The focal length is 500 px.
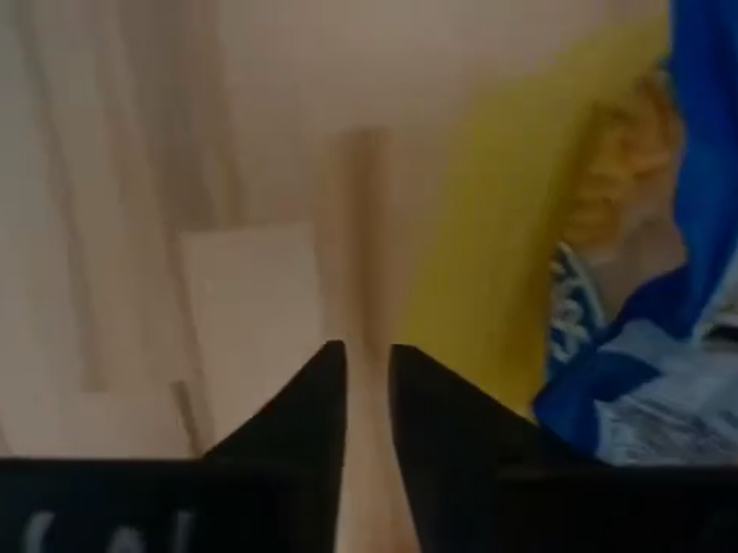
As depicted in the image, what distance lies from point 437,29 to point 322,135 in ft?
0.146

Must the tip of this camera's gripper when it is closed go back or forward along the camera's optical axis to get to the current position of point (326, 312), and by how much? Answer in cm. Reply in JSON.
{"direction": "forward", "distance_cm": 5.7}

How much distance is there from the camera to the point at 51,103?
130 mm

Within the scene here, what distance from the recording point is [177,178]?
0.144 meters

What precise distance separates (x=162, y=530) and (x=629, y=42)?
18.0cm

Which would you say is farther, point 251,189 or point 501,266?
point 501,266

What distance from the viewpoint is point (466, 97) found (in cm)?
15.4

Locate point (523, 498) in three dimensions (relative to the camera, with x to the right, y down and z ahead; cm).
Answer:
(1.6, 2.3, 5.2)

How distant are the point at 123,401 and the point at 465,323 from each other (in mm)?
121

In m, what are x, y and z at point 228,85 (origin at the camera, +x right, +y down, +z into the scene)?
(-0.040, -0.054, 0.139)

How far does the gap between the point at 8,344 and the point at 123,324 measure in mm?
37

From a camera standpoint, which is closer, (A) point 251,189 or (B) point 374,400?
(A) point 251,189

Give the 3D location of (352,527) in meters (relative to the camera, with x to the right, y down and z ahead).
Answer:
(-0.007, 0.101, 0.198)

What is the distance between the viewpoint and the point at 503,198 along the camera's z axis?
0.546 feet

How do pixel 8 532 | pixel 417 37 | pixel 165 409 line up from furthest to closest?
pixel 165 409
pixel 417 37
pixel 8 532

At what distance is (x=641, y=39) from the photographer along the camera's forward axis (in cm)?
15.9

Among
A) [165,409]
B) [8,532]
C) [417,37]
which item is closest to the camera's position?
[8,532]

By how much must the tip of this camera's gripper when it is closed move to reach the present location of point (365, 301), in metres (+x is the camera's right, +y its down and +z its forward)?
(-0.003, -0.012, 0.059)

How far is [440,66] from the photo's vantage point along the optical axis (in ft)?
0.489

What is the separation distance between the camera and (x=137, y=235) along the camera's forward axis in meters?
0.147

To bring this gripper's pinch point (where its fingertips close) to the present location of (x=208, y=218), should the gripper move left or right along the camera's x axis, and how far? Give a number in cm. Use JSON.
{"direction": "left", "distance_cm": 5.1}

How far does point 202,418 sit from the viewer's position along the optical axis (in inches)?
6.72

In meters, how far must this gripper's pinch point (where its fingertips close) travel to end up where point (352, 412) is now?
0.078

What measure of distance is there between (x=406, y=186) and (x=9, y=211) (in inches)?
4.68

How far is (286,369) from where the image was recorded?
0.562 ft

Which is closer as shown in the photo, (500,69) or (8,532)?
(8,532)
